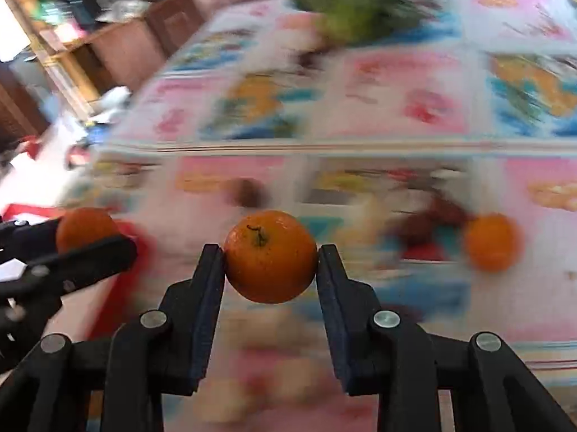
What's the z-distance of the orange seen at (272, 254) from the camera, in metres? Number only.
0.113

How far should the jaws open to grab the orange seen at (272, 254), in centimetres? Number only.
3.2

